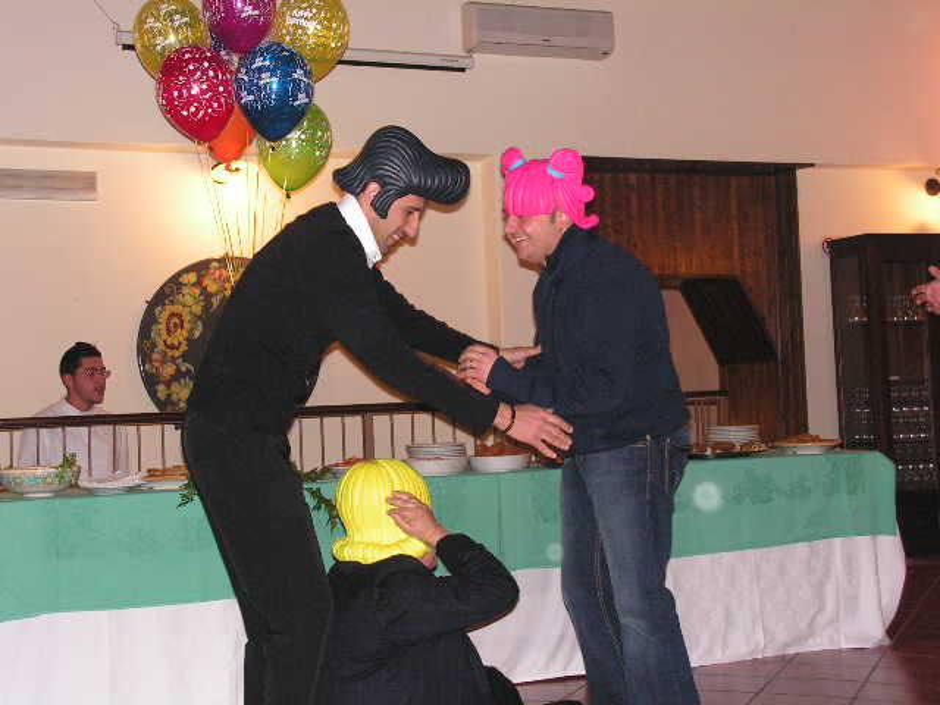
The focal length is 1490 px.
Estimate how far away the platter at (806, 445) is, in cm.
622.8
